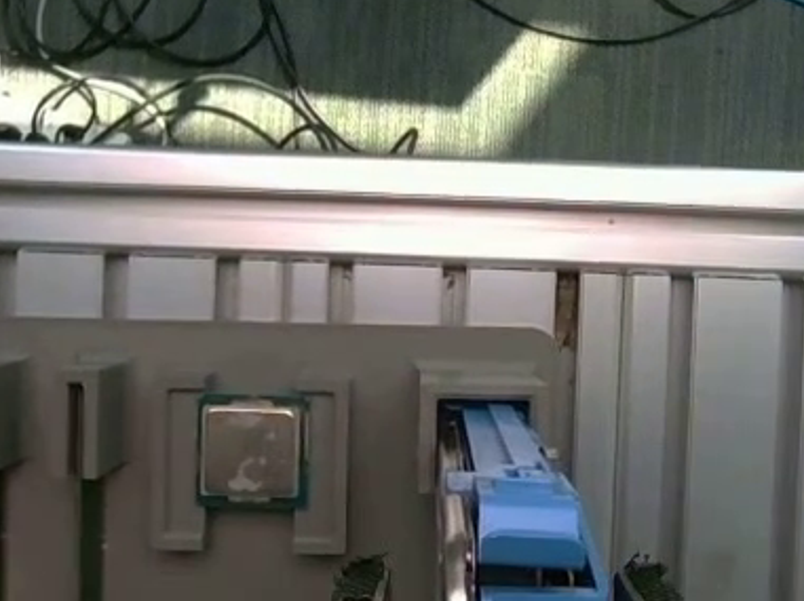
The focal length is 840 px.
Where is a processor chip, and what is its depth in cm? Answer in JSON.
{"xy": [250, 435], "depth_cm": 27.2}
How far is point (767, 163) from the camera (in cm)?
112.1
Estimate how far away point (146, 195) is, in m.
0.294
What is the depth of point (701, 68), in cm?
111.9
